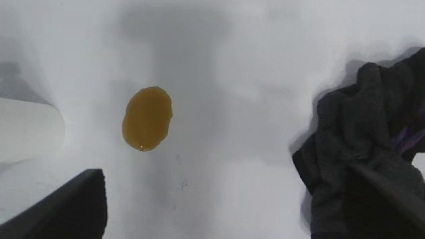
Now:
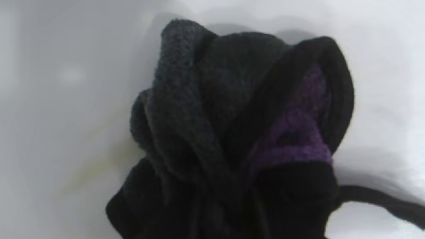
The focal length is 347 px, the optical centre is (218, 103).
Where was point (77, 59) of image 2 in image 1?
[125, 53]
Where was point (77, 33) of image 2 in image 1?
[125, 42]
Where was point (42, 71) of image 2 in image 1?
[112, 59]
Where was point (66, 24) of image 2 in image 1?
[121, 39]
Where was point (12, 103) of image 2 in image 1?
[100, 73]
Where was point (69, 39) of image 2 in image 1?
[122, 45]
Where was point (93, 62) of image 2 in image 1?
[131, 53]
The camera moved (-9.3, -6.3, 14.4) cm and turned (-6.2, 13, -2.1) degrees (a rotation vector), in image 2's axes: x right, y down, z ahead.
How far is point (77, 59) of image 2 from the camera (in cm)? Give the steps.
Match in image 1: (125, 53)
Lens distortion: small
Without the rotation = (125, 53) rotated by (6.2, -13, 2.1) degrees = (33, 2)
Shift in y = 2 - 59 = -57 px
Pixels from centre = 2 - 103 = -101 px
Depth = (focal length × move down - pixels from centre × move ahead) / shift = (347 × (-6.3) - (-101) × 14.4) / (-57) = (-2186.1 - (-1454.4)) / (-57) = -731.7 / (-57) = 12.8 cm
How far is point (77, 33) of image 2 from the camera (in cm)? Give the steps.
Match in image 1: (125, 42)
Lens distortion: small
Without the rotation = (125, 42) rotated by (6.2, -13, 2.1) degrees = (33, -11)
Shift in x = 33 - 77 = -44 px
Pixels from centre = 33 - 218 = -185 px
Depth = (focal length × move right - pixels from centre × move ahead) / shift = (347 × (-9.3) - (-185) × 14.4) / (-44) = (-3227.1 - (-2664)) / (-44) = -563.1 / (-44) = 12.8 cm
